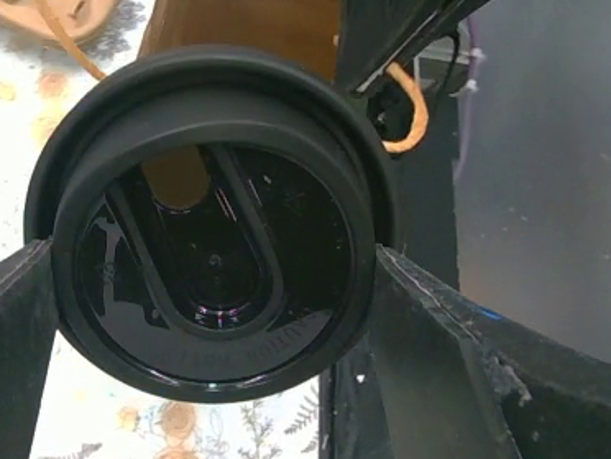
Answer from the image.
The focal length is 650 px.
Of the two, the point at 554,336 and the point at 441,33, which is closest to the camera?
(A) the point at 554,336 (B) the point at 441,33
B
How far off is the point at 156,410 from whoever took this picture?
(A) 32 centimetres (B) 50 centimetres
B
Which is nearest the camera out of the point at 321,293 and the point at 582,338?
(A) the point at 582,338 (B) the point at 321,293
B
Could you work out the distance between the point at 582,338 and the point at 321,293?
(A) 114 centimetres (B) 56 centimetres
B
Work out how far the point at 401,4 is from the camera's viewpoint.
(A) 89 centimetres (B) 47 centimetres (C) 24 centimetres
C
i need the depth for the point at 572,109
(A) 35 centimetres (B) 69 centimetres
B
